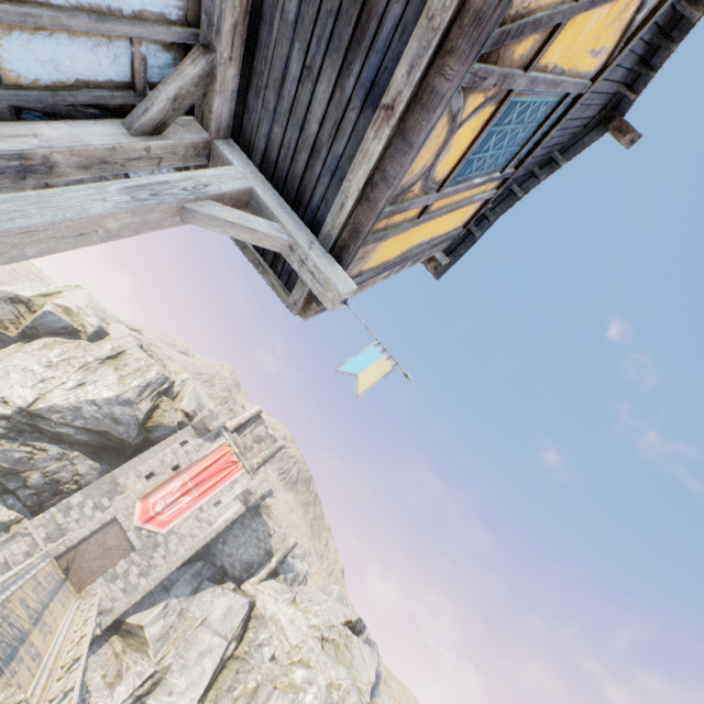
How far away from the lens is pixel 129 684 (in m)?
22.8

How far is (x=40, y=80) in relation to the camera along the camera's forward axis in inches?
91.0

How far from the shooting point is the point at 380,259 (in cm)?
373

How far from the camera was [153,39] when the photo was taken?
8.20ft

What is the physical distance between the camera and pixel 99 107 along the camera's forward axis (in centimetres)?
265

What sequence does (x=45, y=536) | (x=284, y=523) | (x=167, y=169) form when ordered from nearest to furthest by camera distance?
(x=167, y=169) → (x=45, y=536) → (x=284, y=523)

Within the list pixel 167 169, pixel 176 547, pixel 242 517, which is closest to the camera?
pixel 167 169

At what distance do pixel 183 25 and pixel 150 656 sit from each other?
34434mm

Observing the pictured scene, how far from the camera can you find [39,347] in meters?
29.4

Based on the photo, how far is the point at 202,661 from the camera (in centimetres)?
2530

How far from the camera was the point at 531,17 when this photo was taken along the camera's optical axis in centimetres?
195

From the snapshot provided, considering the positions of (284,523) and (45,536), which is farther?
(284,523)

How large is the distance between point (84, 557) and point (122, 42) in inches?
1310

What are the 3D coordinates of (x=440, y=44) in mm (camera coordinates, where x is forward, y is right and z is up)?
(1801, 453, 1573)

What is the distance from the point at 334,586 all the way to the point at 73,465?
31.1 meters

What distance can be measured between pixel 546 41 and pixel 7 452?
115 ft

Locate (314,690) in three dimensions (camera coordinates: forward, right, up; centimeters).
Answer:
(2503, -270, -2405)

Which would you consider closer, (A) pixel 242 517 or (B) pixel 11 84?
(B) pixel 11 84

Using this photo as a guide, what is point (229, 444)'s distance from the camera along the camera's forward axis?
3228 centimetres

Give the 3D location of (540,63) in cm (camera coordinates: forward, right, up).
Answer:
(251, 134, 206)

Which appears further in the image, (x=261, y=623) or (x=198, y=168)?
(x=261, y=623)

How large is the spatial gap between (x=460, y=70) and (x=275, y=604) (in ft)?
125

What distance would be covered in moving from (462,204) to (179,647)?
34336 mm
